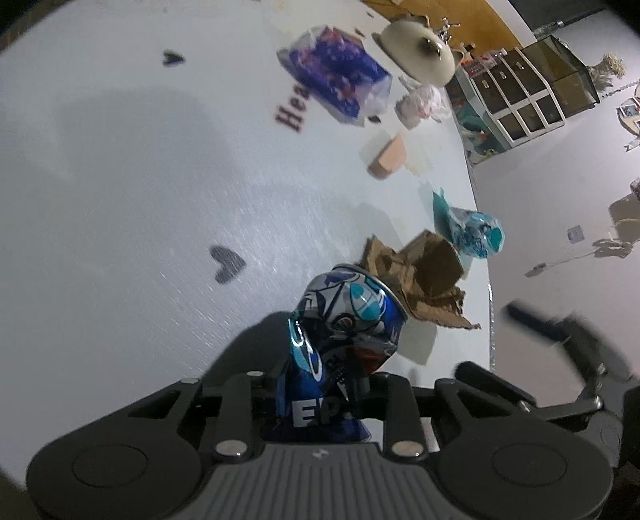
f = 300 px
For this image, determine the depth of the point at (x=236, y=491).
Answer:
The camera is 1.8 in from the point at (x=236, y=491).
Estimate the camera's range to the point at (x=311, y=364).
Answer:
5.0 in, roughly.
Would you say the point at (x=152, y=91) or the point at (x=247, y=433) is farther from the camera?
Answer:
The point at (x=152, y=91) is further.
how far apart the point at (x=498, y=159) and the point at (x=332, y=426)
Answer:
Roughly 52.2 in in a straight line.
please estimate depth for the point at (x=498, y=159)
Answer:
Somewhere near 40.1 in.
